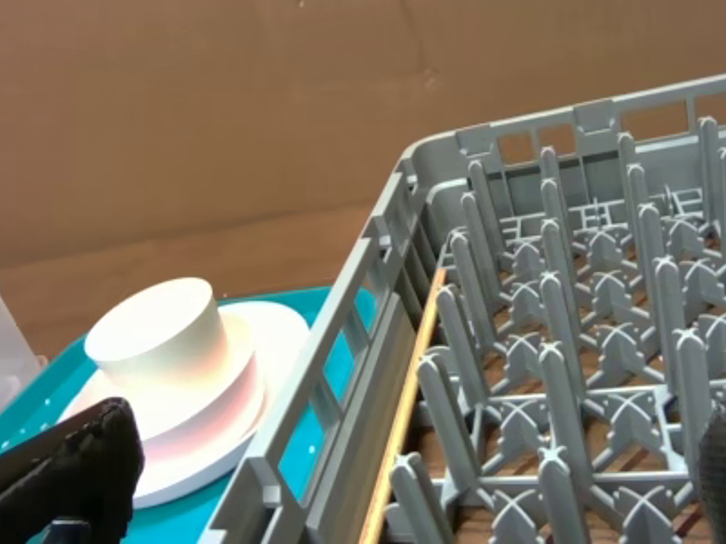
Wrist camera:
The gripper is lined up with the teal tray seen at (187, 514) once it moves 129 mm to the left and 216 mm down.
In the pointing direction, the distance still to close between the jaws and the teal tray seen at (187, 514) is 155 mm.
